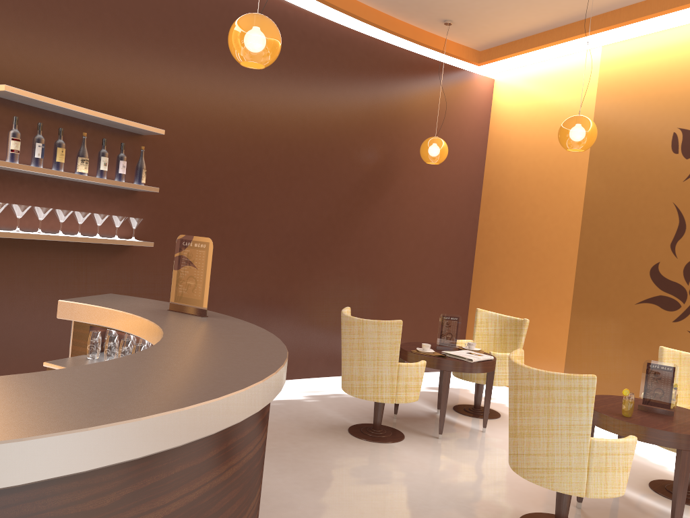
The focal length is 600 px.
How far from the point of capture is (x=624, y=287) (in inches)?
227

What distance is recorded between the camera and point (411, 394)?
4.76 metres

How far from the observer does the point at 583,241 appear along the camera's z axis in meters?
6.21

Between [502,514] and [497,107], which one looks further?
[497,107]

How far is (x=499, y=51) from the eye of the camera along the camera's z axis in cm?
684

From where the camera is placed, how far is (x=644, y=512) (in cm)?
396

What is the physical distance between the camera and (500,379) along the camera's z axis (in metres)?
5.74

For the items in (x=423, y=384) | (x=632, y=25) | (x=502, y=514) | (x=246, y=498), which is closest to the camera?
(x=246, y=498)

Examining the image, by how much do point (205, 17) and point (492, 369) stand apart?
390 cm

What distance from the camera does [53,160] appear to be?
399 cm

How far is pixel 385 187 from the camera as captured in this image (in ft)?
22.0

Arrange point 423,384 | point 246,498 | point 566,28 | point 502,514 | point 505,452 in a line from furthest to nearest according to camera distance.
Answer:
point 423,384
point 566,28
point 505,452
point 502,514
point 246,498

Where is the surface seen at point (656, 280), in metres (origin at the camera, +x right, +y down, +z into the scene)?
(2.87, 0.20, 5.51)

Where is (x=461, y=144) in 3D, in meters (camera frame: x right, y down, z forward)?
(1.43, -1.39, 7.30)

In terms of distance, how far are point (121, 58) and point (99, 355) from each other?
8.13 feet

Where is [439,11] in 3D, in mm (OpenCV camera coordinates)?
(963, -2512, 6079)

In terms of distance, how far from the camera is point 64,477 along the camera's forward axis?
1333mm

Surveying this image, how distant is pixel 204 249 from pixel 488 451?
9.98ft

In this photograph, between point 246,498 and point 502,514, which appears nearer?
point 246,498

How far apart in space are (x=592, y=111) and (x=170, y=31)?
13.9 feet

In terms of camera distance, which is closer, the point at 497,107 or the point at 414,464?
the point at 414,464

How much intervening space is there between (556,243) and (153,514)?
575 centimetres

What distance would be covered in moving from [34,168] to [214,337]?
2031mm
